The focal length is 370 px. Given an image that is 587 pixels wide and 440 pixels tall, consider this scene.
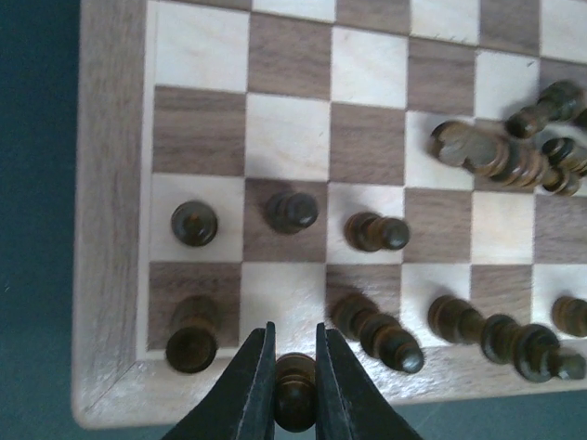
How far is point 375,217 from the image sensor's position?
0.418 ft

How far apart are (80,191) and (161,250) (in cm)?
3.1

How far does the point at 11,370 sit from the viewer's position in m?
0.133

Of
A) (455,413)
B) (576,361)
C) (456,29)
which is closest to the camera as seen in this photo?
(576,361)

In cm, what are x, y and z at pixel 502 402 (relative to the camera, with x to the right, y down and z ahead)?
(10.4, 9.0, 17.7)

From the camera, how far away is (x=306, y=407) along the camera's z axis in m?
0.089

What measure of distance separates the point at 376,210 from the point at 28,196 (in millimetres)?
130

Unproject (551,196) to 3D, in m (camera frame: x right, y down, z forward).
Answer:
(0.111, -0.010, 0.155)

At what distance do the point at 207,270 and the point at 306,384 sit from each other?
0.052m

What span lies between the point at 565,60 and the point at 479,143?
7.0cm

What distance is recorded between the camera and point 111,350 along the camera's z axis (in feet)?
0.388

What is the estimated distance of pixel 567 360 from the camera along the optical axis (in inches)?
3.63

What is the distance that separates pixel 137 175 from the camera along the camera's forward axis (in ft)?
0.394

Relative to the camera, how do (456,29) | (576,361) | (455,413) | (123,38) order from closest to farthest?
(576,361), (123,38), (456,29), (455,413)

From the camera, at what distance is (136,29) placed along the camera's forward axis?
0.120 metres

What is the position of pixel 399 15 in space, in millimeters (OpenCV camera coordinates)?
(41, -79, 140)

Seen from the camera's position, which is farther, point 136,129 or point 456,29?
point 456,29

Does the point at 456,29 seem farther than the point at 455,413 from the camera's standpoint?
No

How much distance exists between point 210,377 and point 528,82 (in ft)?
0.567

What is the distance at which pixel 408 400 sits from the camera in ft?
0.463

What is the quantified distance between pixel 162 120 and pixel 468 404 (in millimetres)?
185

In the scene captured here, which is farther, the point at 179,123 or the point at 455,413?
the point at 455,413

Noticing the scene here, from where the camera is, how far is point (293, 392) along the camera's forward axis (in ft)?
0.297
